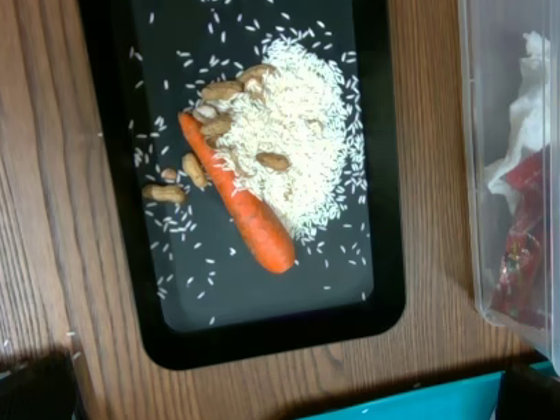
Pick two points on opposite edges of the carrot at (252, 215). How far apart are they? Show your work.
Actual size ~ 12.7 cm
Opposite edges: (189, 114), (287, 271)
Size in pixels = sqrt((287 - 189)**2 + (271 - 114)**2) = 185 px
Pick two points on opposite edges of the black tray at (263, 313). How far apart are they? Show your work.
Actual size ~ 20.4 cm
Opposite edges: (112, 173), (395, 151)
Size in pixels = sqrt((395 - 112)**2 + (173 - 151)**2) = 284 px
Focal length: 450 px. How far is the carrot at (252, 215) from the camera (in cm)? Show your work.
Distance from the camera = focal length * actual size / size in pixels = 450 * 12.7 / 185 = 30.9 cm
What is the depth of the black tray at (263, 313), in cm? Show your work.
Distance from the camera = focal length * actual size / size in pixels = 450 * 20.4 / 284 = 32.3 cm
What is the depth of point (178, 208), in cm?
31.8
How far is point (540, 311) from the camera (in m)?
0.30
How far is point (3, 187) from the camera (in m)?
0.30
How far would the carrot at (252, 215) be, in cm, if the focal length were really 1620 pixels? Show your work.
Distance from the camera = focal length * actual size / size in pixels = 1620 * 12.7 / 185 = 111.2 cm
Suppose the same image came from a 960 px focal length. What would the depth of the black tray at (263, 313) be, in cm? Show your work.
Distance from the camera = focal length * actual size / size in pixels = 960 * 20.4 / 284 = 69.0 cm
